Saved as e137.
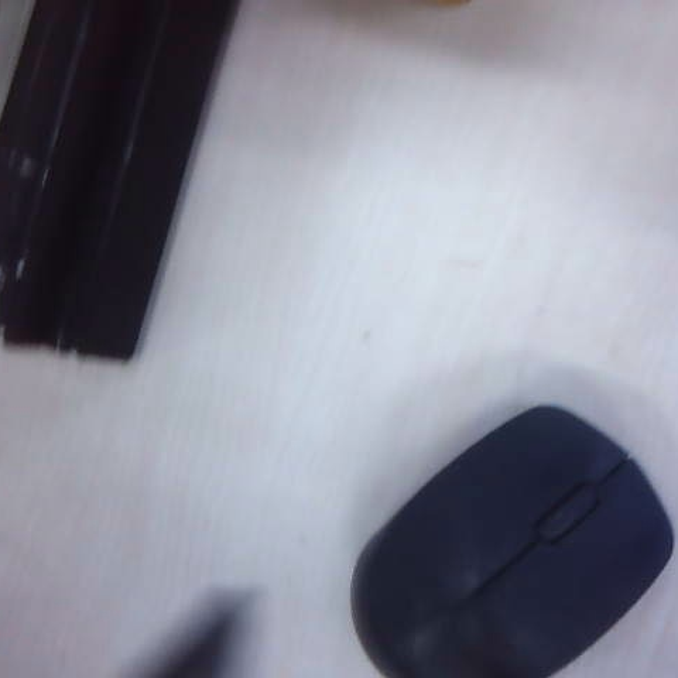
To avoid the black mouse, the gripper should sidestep left.
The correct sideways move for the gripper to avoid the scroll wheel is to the left.
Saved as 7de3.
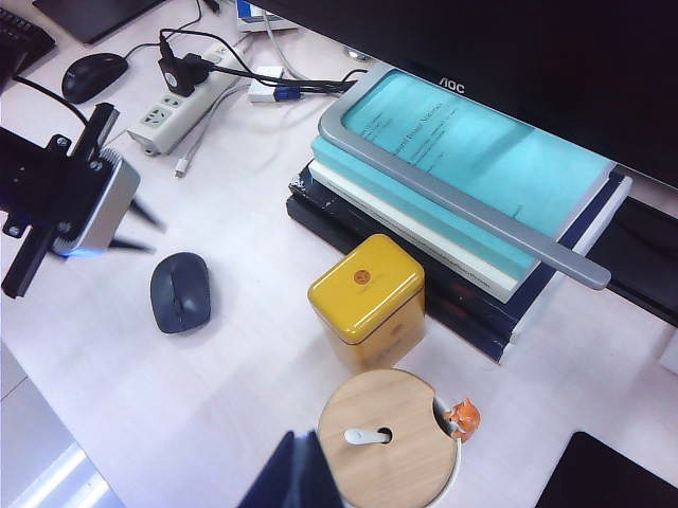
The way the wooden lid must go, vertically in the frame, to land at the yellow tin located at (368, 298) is up.
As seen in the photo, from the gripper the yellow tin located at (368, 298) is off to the right.
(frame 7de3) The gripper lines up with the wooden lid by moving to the right.
